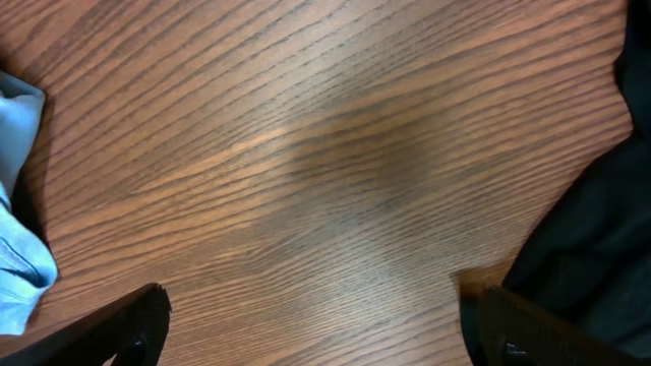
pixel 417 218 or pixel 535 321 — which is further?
pixel 417 218

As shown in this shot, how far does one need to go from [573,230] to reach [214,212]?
0.234 m

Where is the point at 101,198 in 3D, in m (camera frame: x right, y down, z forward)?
(-0.160, 0.012, 0.237)

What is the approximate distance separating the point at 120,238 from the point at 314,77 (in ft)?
0.611

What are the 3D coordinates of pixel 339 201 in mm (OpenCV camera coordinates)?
(11, 14, 223)

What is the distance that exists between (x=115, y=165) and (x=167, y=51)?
0.088 meters

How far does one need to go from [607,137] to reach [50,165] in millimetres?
368

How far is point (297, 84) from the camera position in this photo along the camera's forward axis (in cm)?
20.3

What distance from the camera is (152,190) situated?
232mm

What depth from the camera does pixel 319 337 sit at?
0.843 feet

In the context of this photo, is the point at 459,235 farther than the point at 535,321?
Yes

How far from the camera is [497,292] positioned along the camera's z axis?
0.282ft

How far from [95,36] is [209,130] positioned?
0.295ft

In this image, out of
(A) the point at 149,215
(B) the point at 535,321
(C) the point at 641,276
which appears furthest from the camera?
(A) the point at 149,215

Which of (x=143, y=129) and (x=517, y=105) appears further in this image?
(x=143, y=129)

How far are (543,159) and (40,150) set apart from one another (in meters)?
0.338

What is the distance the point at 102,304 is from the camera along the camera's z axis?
0.869ft

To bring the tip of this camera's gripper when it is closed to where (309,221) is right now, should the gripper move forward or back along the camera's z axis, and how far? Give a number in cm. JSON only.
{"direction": "forward", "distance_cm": 13.4}

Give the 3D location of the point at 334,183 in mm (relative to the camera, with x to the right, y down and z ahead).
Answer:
(8, 1, 220)

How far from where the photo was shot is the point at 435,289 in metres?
0.236

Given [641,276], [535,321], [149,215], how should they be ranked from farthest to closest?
1. [149,215]
2. [641,276]
3. [535,321]

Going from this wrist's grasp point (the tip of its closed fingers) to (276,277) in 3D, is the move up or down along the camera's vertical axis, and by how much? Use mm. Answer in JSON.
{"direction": "down", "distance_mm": 36}

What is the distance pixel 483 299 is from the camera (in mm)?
93

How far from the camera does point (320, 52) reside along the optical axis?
197mm

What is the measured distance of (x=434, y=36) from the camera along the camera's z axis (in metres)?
0.189

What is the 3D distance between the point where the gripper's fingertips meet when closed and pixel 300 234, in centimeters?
13.8

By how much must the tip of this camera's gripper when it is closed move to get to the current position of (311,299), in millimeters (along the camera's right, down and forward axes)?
(-8, 54, 152)
